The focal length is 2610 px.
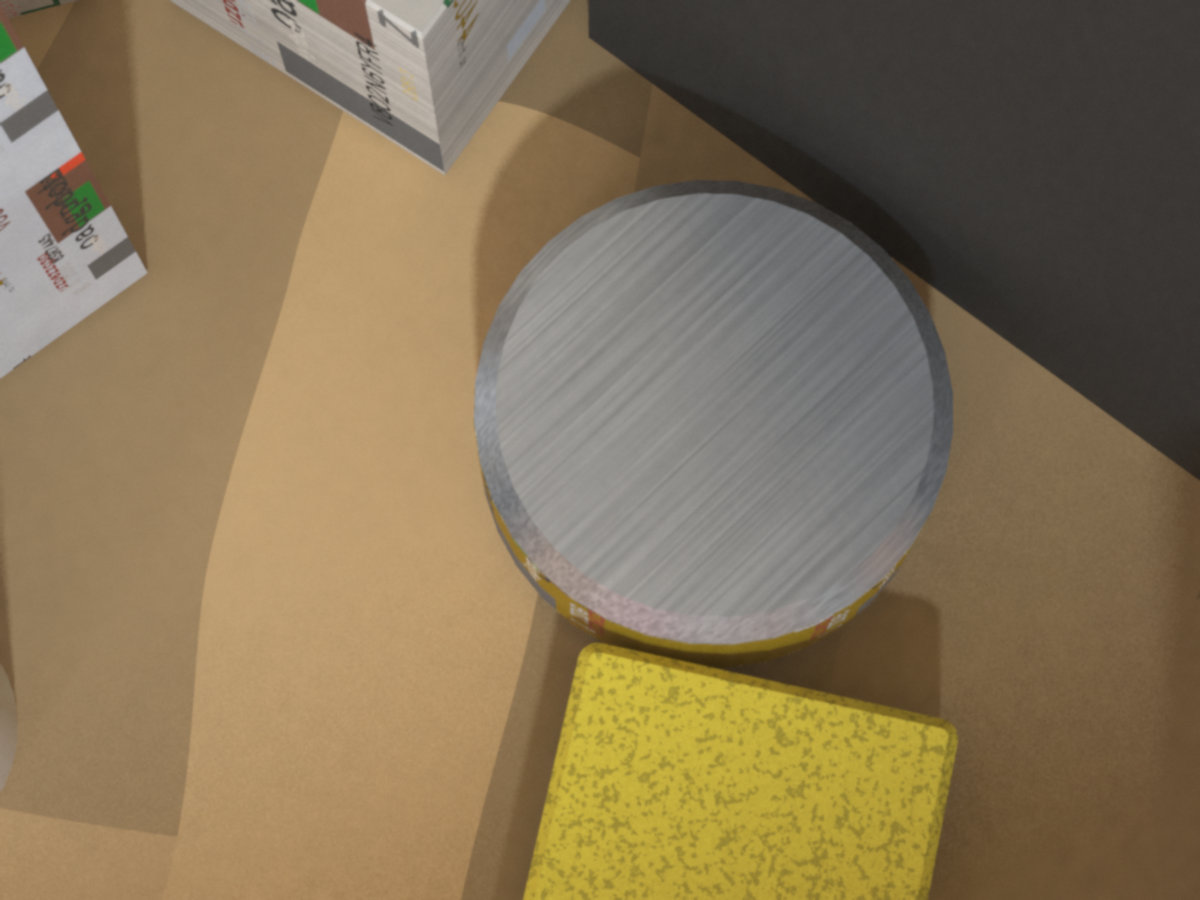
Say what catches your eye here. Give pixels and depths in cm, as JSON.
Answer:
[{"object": "can", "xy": [712, 421], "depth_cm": 45.7}]

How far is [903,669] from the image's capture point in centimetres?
48.2

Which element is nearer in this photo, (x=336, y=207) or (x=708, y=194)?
(x=708, y=194)

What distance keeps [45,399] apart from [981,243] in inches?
6.99

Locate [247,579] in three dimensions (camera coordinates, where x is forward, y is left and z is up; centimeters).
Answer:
(48.6, 6.6, -2.4)

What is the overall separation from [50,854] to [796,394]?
15.9 cm

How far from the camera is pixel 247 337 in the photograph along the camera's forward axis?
49.7 cm

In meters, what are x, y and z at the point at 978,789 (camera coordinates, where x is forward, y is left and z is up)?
(0.477, -0.069, -0.062)

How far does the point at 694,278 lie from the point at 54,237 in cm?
11.3

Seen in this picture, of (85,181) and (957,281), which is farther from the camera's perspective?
(957,281)

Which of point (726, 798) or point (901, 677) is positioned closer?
point (726, 798)

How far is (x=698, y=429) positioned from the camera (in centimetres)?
45.7

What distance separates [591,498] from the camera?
0.454 m

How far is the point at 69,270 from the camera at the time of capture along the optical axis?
0.473 meters

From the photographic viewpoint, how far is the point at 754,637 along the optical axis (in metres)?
0.451

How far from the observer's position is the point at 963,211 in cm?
45.7

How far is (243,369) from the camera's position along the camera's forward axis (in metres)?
0.495

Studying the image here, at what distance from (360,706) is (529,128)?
0.384 feet
